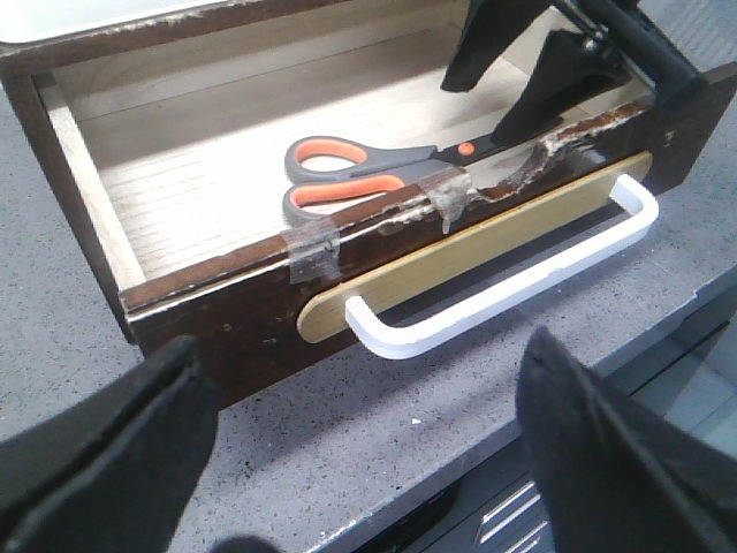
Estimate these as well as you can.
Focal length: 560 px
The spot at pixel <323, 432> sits 34.3 centimetres from the camera.
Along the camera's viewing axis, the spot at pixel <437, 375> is 37.1 centimetres out.
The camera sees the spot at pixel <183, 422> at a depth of 9.5 centimetres.
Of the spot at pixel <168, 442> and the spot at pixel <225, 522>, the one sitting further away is the spot at pixel <225, 522>.
